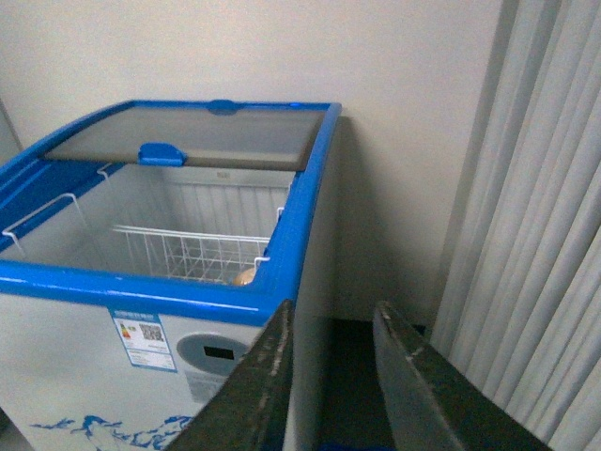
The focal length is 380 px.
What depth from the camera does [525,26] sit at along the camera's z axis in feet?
1.67

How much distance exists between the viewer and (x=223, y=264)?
0.89m

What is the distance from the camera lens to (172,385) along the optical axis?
0.45m

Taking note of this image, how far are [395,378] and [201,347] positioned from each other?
354 millimetres

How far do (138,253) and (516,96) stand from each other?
2.430ft

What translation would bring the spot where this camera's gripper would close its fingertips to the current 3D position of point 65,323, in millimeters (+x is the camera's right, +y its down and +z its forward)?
(-275, 84, 320)

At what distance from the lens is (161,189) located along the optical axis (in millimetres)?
861

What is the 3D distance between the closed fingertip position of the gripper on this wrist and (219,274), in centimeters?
79.4

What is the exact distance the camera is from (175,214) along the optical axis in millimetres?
907

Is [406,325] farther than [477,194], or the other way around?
[477,194]

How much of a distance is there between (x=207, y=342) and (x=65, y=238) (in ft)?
1.22

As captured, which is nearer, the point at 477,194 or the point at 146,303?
the point at 146,303

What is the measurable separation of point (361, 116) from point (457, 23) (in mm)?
237

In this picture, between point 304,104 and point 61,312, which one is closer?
point 61,312

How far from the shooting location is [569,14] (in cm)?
43.1

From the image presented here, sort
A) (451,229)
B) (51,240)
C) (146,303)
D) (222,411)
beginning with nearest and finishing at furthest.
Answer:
1. (222,411)
2. (146,303)
3. (51,240)
4. (451,229)

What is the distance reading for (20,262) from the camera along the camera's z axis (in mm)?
425

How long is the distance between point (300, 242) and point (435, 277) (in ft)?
2.18

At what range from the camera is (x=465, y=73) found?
70.2 centimetres

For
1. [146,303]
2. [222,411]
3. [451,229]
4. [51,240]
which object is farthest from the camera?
[451,229]

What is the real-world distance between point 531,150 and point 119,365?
599 mm

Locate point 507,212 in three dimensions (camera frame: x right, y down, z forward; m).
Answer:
(0.317, -0.027, 0.569)

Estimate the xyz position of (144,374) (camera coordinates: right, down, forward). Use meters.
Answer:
(-0.189, 0.174, 0.447)

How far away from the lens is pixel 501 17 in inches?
24.91

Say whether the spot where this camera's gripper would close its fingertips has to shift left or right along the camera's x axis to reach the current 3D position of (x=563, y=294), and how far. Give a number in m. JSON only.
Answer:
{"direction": "right", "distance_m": 0.312}

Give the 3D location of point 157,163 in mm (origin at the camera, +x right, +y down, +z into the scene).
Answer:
(-215, -100, 557)

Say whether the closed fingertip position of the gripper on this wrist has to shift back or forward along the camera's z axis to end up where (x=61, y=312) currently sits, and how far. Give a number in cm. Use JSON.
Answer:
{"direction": "forward", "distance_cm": 31.0}
